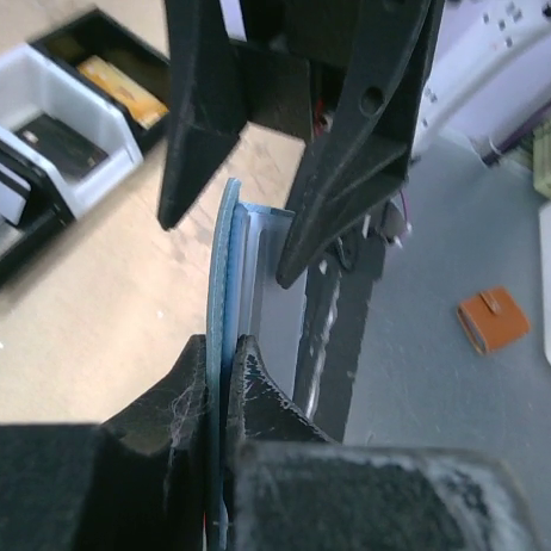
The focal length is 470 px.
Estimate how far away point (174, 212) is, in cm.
21.9
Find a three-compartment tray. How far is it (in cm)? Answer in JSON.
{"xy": [47, 168], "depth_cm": 47.8}
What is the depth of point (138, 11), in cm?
74.5
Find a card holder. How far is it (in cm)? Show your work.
Location: (491, 319)
Edge pixels: (480, 292), (506, 345)
Span in the image = √((506 - 480)² + (345 - 292)²) = 59 px
Actual span ≈ 8.1 cm
Distance from the camera = focal length · actual span / span in the image = 470 · 8.1 / 59 = 64.5 cm
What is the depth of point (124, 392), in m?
0.480
